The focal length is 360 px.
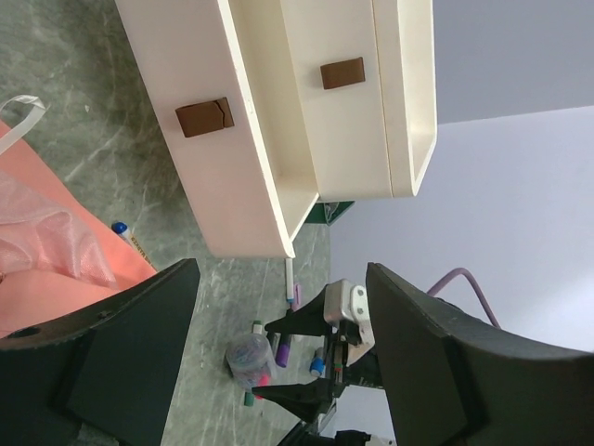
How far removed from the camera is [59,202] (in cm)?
26.2

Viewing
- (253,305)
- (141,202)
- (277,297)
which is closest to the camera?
(141,202)

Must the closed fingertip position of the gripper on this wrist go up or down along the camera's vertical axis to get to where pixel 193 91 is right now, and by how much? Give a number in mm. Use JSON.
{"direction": "up", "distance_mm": 111}

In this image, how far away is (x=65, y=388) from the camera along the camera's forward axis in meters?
0.066

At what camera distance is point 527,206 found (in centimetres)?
88.5

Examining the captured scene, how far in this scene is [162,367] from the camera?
11.2 cm

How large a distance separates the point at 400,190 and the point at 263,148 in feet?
0.533

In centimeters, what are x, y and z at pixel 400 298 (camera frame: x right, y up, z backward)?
(3.0, -2.1, -10.3)

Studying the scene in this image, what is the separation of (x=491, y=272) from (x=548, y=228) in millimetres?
167

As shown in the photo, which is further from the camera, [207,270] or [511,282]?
[511,282]

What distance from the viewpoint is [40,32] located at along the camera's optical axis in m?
0.267

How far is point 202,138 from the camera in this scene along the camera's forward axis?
0.885ft

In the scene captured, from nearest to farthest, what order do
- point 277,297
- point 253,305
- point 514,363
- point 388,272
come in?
point 514,363
point 388,272
point 253,305
point 277,297

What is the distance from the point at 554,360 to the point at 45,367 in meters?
0.075

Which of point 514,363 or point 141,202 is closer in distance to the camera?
point 514,363

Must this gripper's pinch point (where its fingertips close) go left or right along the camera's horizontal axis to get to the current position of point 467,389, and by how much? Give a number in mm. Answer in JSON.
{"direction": "right", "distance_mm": 36}

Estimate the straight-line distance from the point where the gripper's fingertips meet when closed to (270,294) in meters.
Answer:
0.491

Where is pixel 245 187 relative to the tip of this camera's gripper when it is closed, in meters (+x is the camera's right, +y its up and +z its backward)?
(-0.033, 0.047, -0.132)

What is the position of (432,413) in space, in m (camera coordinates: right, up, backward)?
(0.030, -0.041, -0.079)

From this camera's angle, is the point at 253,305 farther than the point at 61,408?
Yes

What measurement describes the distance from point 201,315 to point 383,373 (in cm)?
35.4

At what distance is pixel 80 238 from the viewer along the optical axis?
0.854ft

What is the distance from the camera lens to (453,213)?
3.099 ft

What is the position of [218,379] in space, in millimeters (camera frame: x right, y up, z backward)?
(-100, -199, -467)

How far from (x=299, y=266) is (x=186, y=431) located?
16.42 inches

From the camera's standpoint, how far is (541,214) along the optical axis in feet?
2.861

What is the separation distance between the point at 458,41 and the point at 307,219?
0.430 m
